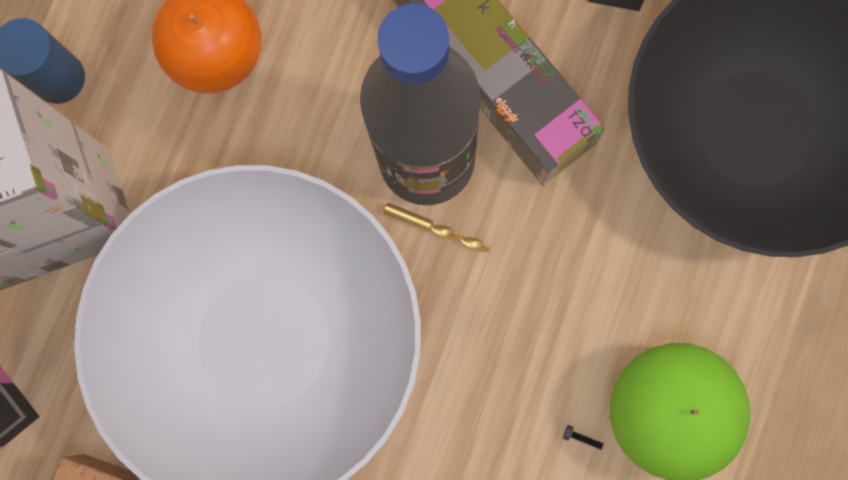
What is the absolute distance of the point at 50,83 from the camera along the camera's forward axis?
675 mm

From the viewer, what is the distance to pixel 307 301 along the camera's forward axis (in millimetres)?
685

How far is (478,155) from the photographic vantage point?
70.0cm

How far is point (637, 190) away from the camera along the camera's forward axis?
2.276 feet

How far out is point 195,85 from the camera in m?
0.671

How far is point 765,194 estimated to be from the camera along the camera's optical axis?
0.686 m

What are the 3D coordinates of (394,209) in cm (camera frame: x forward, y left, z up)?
(68.8, 1.8, 1.9)

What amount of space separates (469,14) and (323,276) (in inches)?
7.05

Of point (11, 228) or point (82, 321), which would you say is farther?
point (82, 321)

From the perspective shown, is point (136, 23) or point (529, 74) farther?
point (136, 23)

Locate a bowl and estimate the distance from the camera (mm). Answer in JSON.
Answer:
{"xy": [748, 120], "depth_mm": 694}

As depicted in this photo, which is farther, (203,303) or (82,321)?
(203,303)

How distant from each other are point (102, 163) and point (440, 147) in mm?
232

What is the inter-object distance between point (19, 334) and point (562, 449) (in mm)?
336

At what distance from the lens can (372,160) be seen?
2.300ft

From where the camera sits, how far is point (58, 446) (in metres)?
0.681

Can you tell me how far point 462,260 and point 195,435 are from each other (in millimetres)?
189

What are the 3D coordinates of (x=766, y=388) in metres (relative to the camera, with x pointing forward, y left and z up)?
(0.674, -0.204, -0.088)
